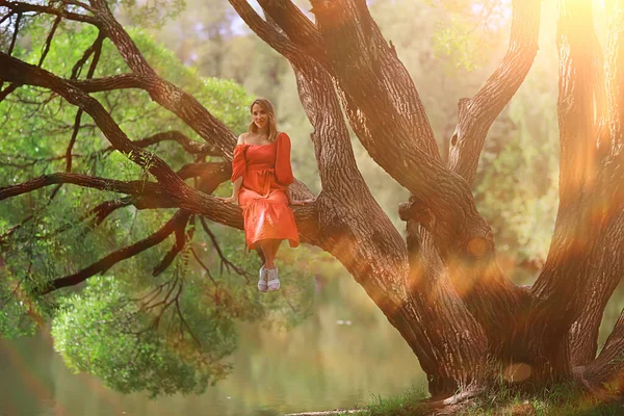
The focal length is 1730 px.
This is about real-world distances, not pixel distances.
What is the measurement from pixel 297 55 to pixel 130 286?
37.9ft

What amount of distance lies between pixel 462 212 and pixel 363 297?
41.4 meters

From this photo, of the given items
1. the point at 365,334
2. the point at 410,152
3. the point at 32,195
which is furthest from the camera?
the point at 365,334

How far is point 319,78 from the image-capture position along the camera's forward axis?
14570 mm

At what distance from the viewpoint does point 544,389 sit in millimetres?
12180

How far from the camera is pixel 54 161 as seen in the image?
21.1 metres

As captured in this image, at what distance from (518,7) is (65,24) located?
7.26 m

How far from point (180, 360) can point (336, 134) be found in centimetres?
1018

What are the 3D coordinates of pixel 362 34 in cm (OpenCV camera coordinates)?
(29, -101, 1005)

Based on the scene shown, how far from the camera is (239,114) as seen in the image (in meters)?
26.2

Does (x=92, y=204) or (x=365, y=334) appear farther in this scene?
(x=365, y=334)

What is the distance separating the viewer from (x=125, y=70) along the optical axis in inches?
982

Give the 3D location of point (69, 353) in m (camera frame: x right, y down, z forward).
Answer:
(-3.32, 1.98, 23.61)

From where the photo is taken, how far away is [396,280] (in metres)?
13.4

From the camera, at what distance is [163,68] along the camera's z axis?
2716 centimetres

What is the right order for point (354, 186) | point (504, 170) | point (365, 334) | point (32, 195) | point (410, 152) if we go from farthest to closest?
point (504, 170) > point (365, 334) > point (32, 195) > point (354, 186) > point (410, 152)

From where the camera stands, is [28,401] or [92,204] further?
[28,401]

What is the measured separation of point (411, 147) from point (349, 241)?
270 cm

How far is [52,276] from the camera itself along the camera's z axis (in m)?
15.3

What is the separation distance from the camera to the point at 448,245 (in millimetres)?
11898

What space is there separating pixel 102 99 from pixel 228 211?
11.9 metres

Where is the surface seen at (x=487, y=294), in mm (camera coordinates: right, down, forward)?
(1215, 602, 11984)
